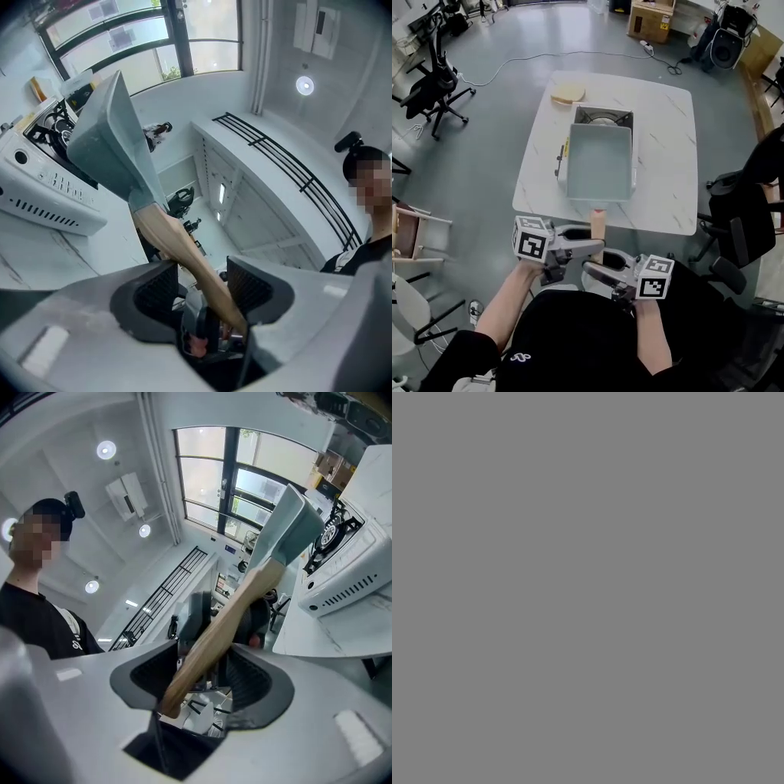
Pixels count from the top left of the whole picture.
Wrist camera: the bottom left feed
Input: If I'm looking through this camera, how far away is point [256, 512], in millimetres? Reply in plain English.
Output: Relative to the camera, point [256, 512] sits at a depth of 2810 millimetres.
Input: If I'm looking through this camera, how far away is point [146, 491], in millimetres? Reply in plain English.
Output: Relative to the camera, point [146, 491] sits at a depth of 3732 millimetres.
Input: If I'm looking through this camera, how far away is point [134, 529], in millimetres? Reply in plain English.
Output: Relative to the camera, point [134, 529] sits at a depth of 4634 millimetres.
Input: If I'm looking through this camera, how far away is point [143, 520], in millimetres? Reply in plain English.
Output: Relative to the camera, point [143, 520] sits at a depth of 4181 millimetres.
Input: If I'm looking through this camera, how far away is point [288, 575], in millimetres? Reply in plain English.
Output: Relative to the camera, point [288, 575] sits at a depth of 2244 millimetres.
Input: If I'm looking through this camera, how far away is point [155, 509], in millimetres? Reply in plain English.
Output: Relative to the camera, point [155, 509] sits at a depth of 4609 millimetres.
